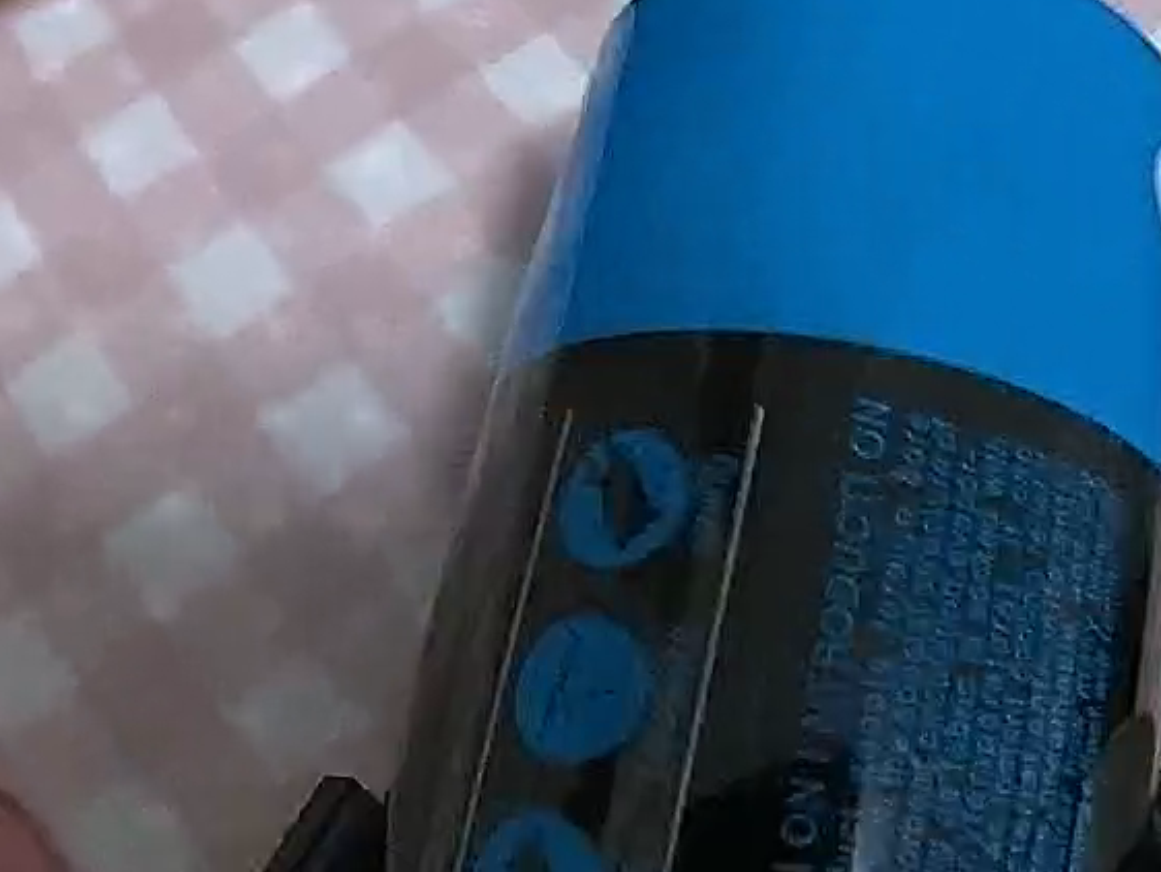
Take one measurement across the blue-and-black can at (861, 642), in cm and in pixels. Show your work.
True size ≈ 5.9 cm
Edges: (452, 555), (1157, 705)
Apparent size = sqrt((1157 - 452)^2 + (705 - 555)^2) = 721 px
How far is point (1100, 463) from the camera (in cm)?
9.9
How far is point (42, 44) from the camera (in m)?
0.146
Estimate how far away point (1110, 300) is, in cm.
10.4
